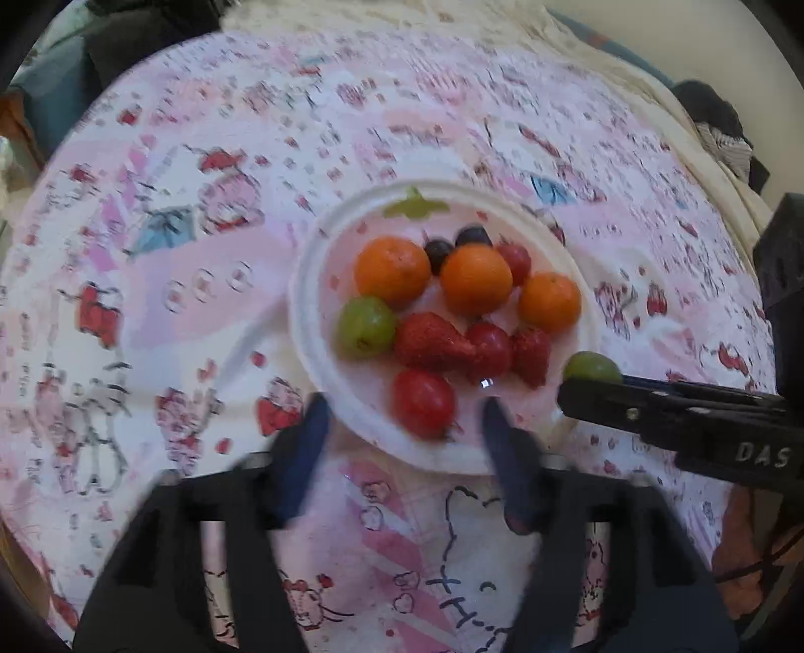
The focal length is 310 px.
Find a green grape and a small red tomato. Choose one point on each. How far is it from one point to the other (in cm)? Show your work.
Green grape: at (366, 327), depth ≈ 15.3 cm
Small red tomato: at (423, 401), depth ≈ 14.4 cm
Offset across the image ≈ 4.5 cm
Depth offset = 15.3 - 14.4 = 0.9 cm
Distance = √(offset across the image² + depth offset²) = √(4.5² + 0.9²) = 4.6 cm
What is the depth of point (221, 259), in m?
0.16
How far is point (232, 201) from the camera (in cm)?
17.2
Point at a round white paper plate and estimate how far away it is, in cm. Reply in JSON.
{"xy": [312, 346], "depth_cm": 14.6}
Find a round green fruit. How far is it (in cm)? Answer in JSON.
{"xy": [592, 368], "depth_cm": 12.8}
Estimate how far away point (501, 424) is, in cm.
9.9
